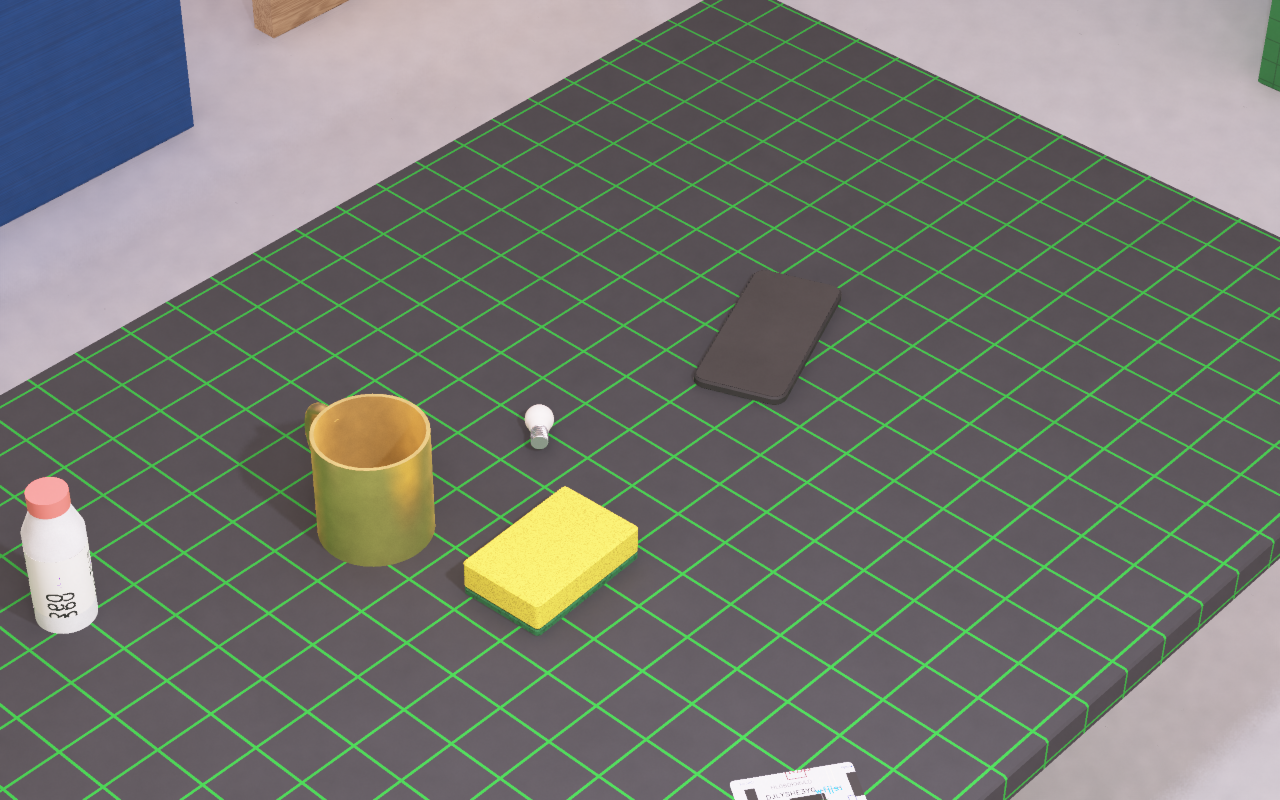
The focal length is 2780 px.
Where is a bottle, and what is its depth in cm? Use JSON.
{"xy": [57, 558], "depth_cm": 193.3}
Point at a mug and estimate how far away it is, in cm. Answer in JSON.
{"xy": [371, 498], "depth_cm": 199.4}
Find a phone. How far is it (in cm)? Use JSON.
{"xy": [768, 337], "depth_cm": 223.9}
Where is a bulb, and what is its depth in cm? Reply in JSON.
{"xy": [539, 425], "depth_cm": 213.5}
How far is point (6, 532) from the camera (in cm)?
206.1
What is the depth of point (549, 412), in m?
2.145
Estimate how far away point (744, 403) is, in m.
2.186
